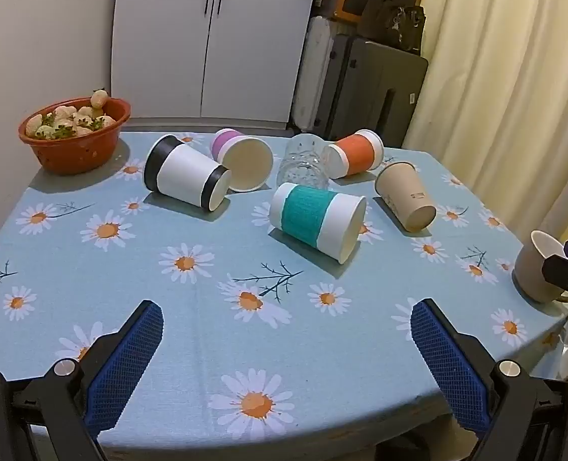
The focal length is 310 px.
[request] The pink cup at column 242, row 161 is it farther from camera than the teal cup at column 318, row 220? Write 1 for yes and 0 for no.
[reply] 1
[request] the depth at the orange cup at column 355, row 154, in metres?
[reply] 0.470m
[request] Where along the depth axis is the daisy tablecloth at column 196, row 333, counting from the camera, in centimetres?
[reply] 24.2cm
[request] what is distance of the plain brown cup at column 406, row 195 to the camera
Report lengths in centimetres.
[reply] 40.0cm
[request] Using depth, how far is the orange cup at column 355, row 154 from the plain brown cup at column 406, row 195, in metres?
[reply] 0.115m
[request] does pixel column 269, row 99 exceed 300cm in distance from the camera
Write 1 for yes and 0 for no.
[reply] 0
